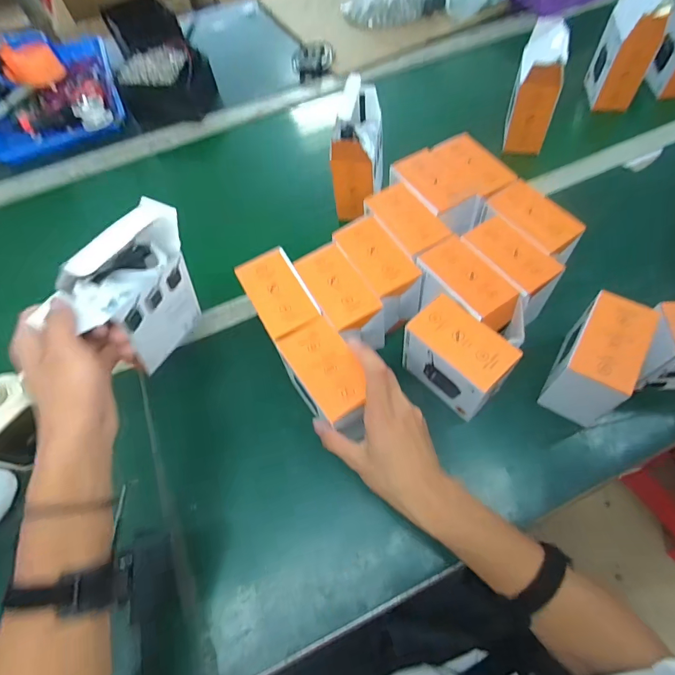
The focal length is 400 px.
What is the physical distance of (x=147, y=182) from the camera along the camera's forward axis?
789mm

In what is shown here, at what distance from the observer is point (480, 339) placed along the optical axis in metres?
0.409

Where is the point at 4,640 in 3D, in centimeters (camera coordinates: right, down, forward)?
(-23.3, 21.4, 28.4)

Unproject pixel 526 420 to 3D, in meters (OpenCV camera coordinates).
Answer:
(0.229, 0.102, 0.455)

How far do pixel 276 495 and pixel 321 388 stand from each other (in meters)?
0.150

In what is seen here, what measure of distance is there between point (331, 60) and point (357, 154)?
0.475 metres

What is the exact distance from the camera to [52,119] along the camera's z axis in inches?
33.92

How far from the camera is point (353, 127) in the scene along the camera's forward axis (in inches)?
24.20

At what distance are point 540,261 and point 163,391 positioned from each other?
19.39 inches

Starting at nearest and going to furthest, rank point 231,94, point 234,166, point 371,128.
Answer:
point 371,128
point 234,166
point 231,94

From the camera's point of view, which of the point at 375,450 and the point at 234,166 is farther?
the point at 234,166

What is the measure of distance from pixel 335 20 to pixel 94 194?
679 mm

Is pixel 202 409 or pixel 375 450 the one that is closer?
pixel 375 450

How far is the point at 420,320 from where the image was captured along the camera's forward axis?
1.405 ft

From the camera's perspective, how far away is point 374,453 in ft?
1.194

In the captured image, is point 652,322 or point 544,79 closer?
point 652,322

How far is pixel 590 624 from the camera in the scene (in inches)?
11.94

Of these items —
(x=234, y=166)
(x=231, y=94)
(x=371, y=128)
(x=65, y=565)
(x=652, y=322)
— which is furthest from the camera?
(x=231, y=94)

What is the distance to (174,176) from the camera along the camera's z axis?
800 millimetres

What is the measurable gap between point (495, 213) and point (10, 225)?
881mm

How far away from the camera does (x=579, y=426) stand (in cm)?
44.2

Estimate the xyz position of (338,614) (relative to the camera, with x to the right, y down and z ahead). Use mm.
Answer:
(2, 284, 387)

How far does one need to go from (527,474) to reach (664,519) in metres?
0.850
